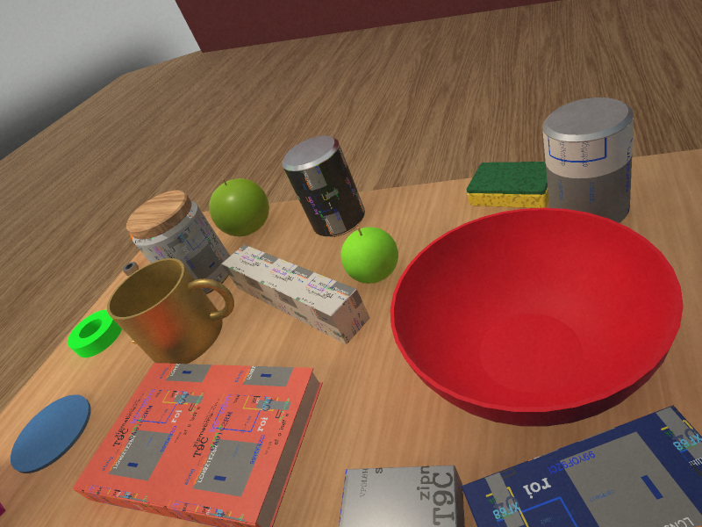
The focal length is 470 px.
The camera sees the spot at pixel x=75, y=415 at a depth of 52.0 cm.
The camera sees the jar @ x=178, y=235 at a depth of 55.7 cm.
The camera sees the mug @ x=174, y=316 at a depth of 49.5 cm.
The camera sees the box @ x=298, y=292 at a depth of 48.3 cm.
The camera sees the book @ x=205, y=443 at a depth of 40.7 cm.
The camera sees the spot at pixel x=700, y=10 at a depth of 207.6 cm.
